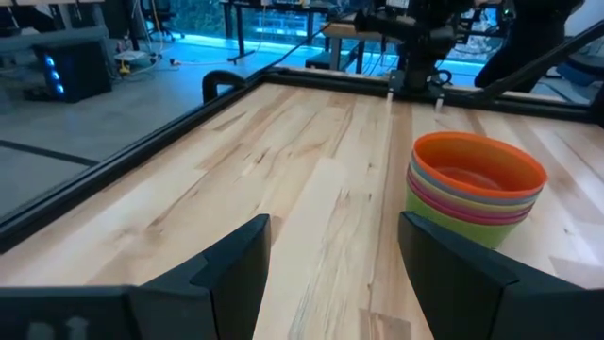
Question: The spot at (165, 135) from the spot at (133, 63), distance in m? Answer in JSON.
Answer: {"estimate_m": 4.151}

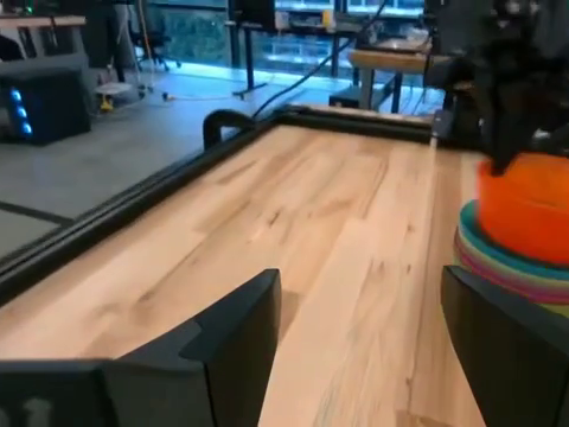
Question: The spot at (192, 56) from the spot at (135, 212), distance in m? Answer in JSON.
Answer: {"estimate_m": 4.613}

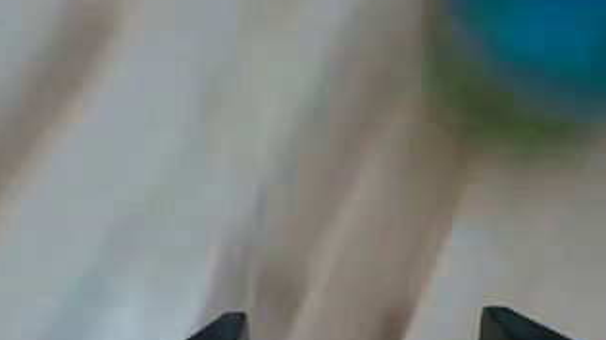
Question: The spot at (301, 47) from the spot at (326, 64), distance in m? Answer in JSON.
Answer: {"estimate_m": 0.014}

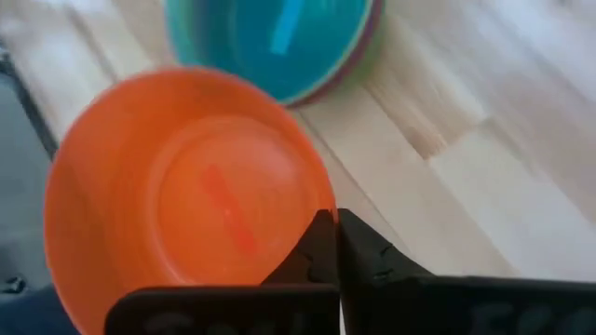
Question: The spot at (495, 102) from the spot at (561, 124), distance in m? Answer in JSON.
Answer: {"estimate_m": 0.032}

